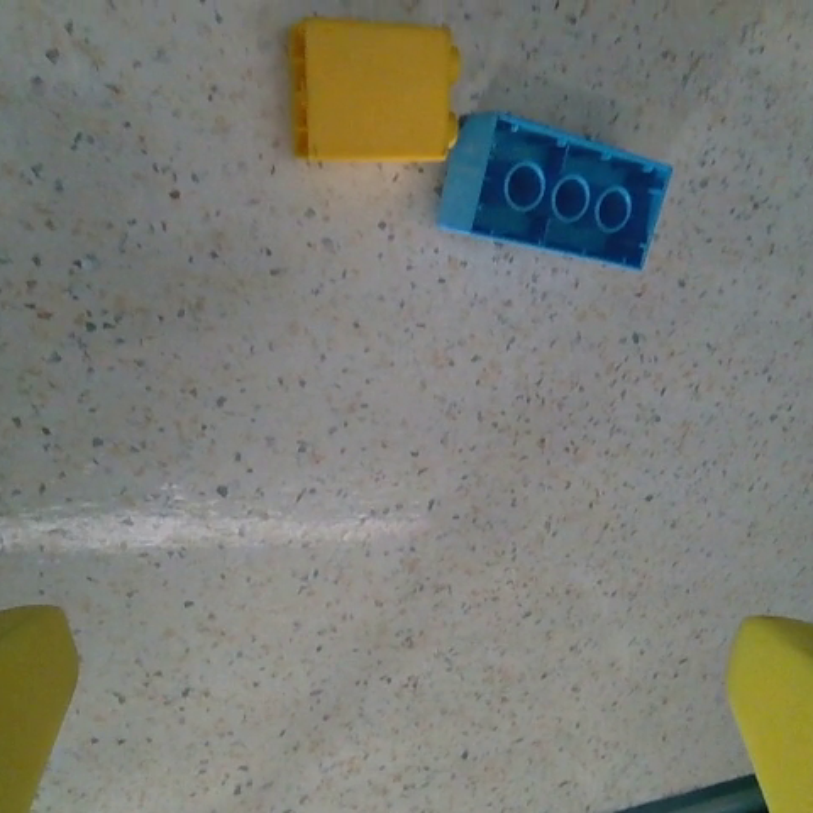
Looking down the gripper's axis, the fingertips are behind the yellow lego at x=373, y=83 by 4 inches.
Aiming the tool tip at the yellow lego at x=373, y=83 without moving forward requires 0 inches left and 3 inches up.
In camera coordinates, the light blue lego at x=530, y=185 has a depth of 7 inches.
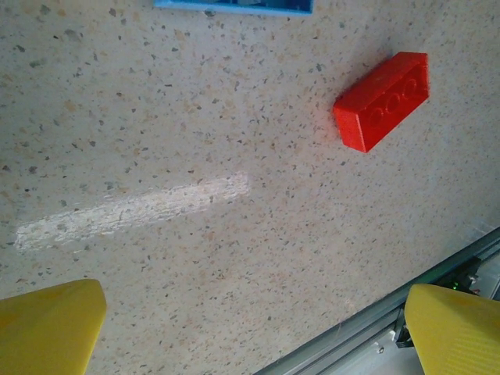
Looking down the gripper's axis, the fingertips are behind the red lego by 5 inches.
Aiming the tool tip at the red lego without moving forward requires 3 inches right and 1 inch up.
